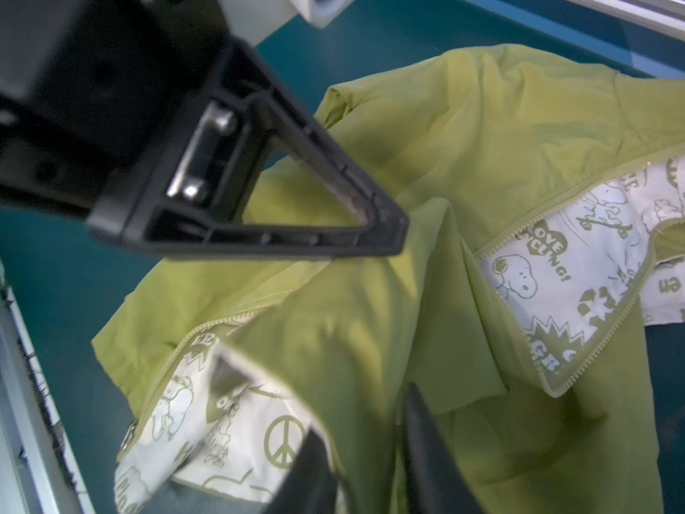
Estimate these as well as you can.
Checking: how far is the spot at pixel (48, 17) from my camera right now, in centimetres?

5.5 cm

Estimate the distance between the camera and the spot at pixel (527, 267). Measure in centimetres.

21.6 cm

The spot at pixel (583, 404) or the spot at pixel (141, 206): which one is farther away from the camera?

The spot at pixel (583, 404)

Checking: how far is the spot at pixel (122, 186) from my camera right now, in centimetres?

8.2 cm

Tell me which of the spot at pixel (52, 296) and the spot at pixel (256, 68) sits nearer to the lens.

The spot at pixel (256, 68)

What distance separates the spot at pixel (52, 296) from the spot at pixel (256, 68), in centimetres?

36.7 cm

